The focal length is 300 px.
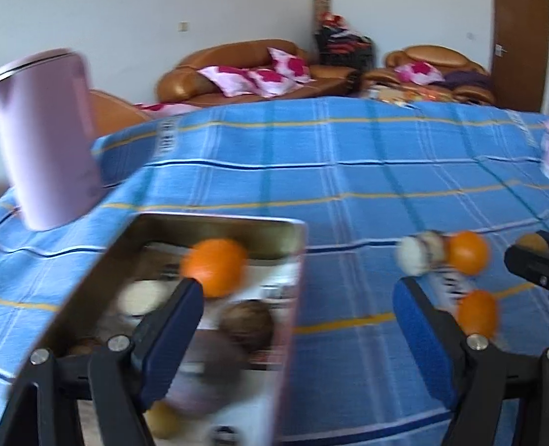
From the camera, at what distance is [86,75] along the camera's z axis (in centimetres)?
36.5

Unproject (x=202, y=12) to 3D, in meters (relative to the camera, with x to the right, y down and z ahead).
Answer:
(-0.735, -1.989, 2.308)

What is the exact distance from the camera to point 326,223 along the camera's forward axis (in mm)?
288

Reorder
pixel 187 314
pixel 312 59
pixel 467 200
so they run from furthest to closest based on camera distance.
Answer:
pixel 312 59 → pixel 467 200 → pixel 187 314

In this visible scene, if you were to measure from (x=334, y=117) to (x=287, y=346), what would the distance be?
14.15 inches

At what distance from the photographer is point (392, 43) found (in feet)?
11.138

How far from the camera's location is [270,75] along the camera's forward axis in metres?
2.454

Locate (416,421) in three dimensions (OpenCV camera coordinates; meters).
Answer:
(0.076, 0.113, 0.129)

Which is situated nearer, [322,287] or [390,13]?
[322,287]

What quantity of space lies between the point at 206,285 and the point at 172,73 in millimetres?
2530

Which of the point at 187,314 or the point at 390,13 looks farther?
the point at 390,13

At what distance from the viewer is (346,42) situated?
129.31 inches

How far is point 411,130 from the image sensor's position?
40.1cm

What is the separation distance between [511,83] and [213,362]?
14.821ft

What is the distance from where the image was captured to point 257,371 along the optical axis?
0.557ft

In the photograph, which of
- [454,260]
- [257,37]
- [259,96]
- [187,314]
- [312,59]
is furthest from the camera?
[312,59]

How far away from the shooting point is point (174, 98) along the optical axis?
2.159 meters

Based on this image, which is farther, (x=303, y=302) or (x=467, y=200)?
(x=467, y=200)

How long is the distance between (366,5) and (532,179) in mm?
4298

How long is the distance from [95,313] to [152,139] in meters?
0.307

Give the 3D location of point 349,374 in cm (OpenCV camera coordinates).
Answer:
(4.4, 9.3, 16.3)

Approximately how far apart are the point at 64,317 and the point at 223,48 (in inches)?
112.12

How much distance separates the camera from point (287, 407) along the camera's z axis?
151mm
